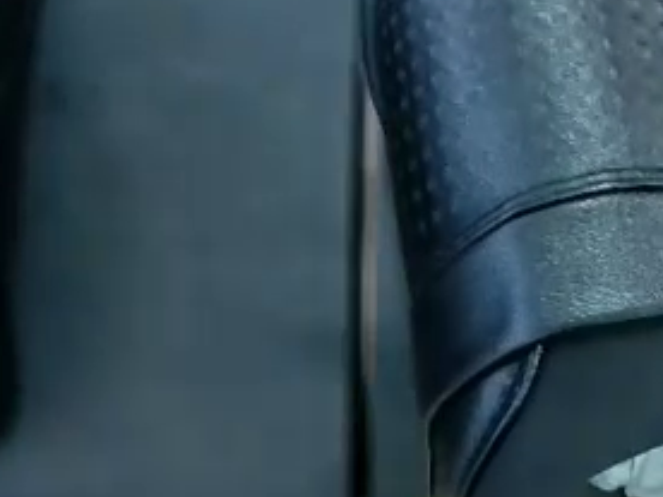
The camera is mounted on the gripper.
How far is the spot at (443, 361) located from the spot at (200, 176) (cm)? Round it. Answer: About 21 cm.
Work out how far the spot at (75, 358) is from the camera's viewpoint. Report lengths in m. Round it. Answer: About 0.33 m.
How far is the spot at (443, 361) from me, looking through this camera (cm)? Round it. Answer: About 13 cm.
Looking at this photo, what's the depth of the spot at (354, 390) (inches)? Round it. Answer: About 13 in.
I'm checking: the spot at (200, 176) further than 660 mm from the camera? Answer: Nope.
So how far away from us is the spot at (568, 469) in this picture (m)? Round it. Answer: About 0.11 m.
